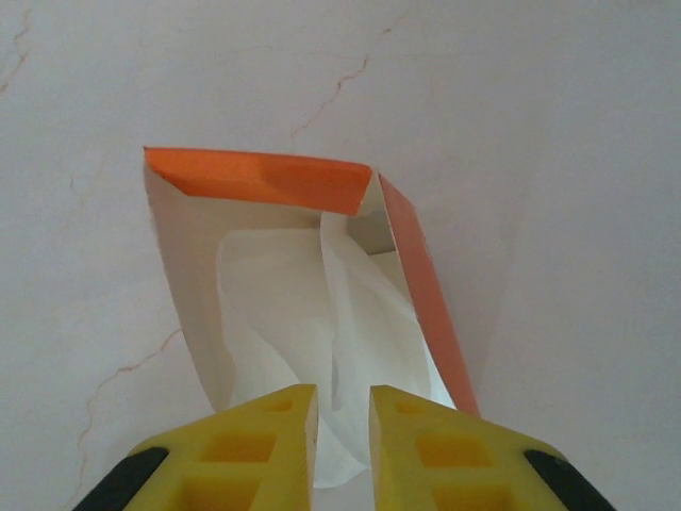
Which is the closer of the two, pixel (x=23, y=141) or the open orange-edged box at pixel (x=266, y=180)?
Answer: the open orange-edged box at pixel (x=266, y=180)
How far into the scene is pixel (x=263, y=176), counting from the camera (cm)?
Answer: 8.8 centimeters
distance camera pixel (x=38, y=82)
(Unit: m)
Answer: 0.229 meters
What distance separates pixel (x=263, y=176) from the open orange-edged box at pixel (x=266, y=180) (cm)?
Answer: 0.1 centimeters
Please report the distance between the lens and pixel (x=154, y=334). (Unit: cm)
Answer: 21.9 centimeters
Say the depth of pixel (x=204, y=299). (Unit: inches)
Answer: 4.0 inches
